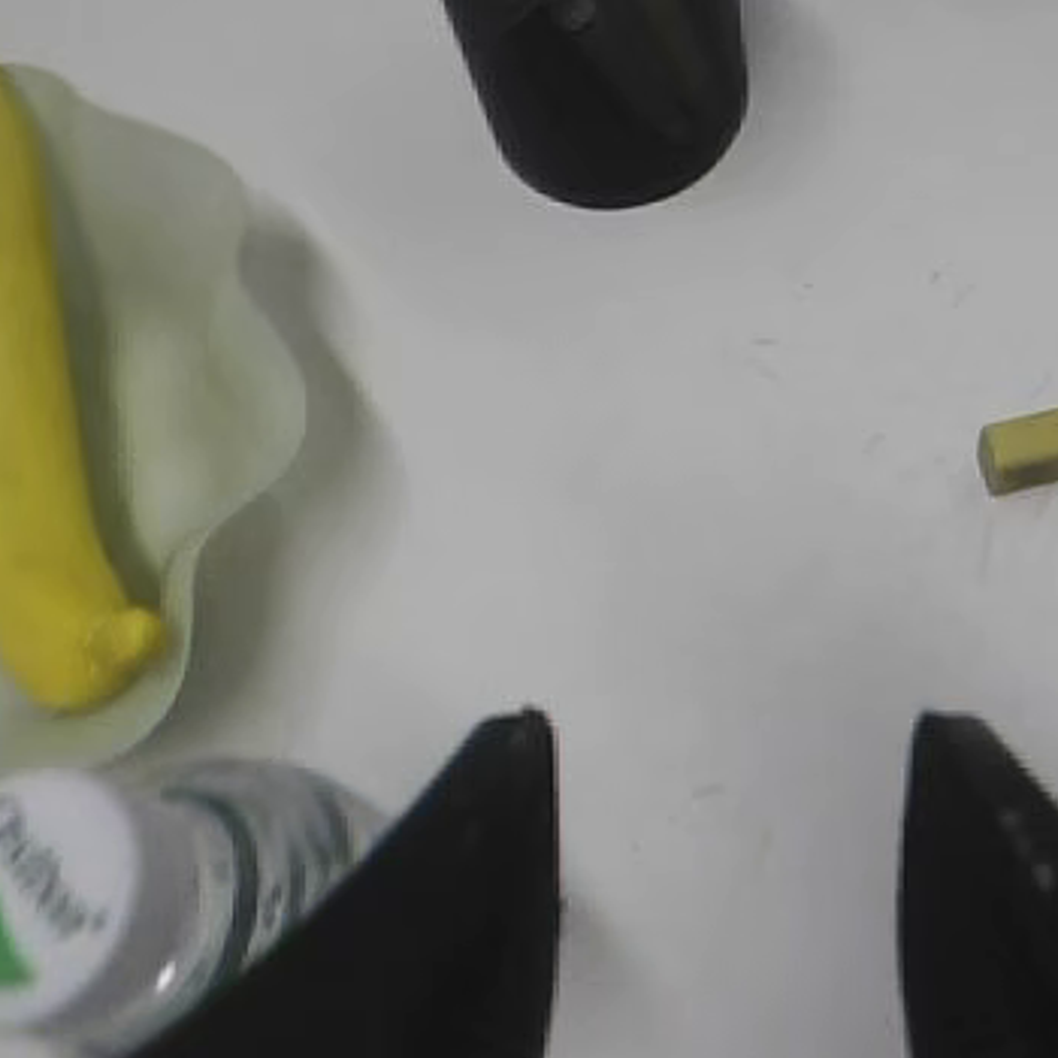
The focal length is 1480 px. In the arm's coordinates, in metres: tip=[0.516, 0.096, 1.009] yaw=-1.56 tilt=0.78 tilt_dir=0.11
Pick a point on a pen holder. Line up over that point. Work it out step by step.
Pen holder: at (609, 68)
Where the gripper would land: (806, 995)
Gap right in the image: about -0.043 m
Gap up in the image: about 0.215 m
Image right, in the arm's axes = (cos(yaw), sin(yaw)) = (cos(-1.56), sin(-1.56)) = (0.011, -1.000)
Image up, in the arm's axes = (-sin(yaw), cos(yaw)) = (1.000, 0.011)
Move = gap right * image right + gap up * image up = -0.043 * (0.011, -1.000) + 0.215 * (1.000, 0.011) = (0.215, 0.045) m
New position = tip + move = (0.516, 0.096) + (0.215, 0.045) = (0.731, 0.141) m
Distance to move = sqrt(0.215^2 + 0.045^2) = 0.220 m
Lined up before the move (within 0.02 m)? 0.220 >= 0.02, so no
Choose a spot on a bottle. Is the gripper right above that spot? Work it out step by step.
Bottle: at (83, 902)
Where the gripper would land: (806, 995)
Gap right in the image: about -0.087 m
Gap up in the image: about 0.003 m
Image right, in the arm's axes = (cos(yaw), sin(yaw)) = (cos(-1.56), sin(-1.56)) = (0.011, -1.000)
Image up, in the arm's axes = (-sin(yaw), cos(yaw)) = (1.000, 0.011)
Move = gap right * image right + gap up * image up = -0.087 * (0.011, -1.000) + 0.003 * (1.000, 0.011) = (0.002, 0.087) m
New position = tip + move = (0.516, 0.096) + (0.002, 0.087) = (0.518, 0.183) m
Distance to move = sqrt(0.002^2 + 0.087^2) = 0.087 m
Lined up (within 0.02 m)? 0.087 >= 0.02, so no
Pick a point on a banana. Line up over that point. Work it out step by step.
Banana: at (58, 615)
Where the gripper would land: (806, 995)
Gap right in the image: about -0.169 m
Gap up in the image: about 0.080 m
Image right, in the arm's axes = (cos(yaw), sin(yaw)) = (cos(-1.56), sin(-1.56)) = (0.011, -1.000)
Image up, in the arm's axes = (-sin(yaw), cos(yaw)) = (1.000, 0.011)
Move = gap right * image right + gap up * image up = -0.169 * (0.011, -1.000) + 0.080 * (1.000, 0.011) = (0.078, 0.170) m
New position = tip + move = (0.516, 0.096) + (0.078, 0.170) = (0.594, 0.266) m
Distance to move = sqrt(0.078^2 + 0.170^2) = 0.187 m
Lined up before the move (within 0.02 m)? 0.187 >= 0.02, so no
